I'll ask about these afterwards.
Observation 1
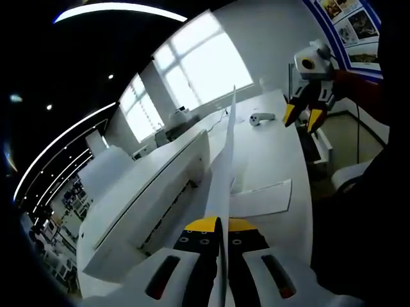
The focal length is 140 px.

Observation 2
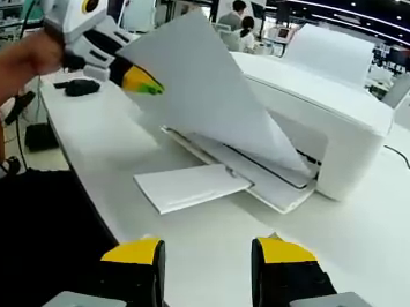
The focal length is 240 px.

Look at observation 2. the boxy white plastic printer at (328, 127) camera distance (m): 0.26
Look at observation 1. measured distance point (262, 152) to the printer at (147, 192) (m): 0.34
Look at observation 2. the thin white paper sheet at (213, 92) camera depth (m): 0.25
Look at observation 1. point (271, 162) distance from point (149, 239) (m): 0.37
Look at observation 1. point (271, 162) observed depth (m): 0.34
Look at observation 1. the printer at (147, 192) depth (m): 0.18
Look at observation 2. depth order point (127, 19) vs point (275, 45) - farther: point (275, 45)
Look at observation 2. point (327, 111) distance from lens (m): 0.25
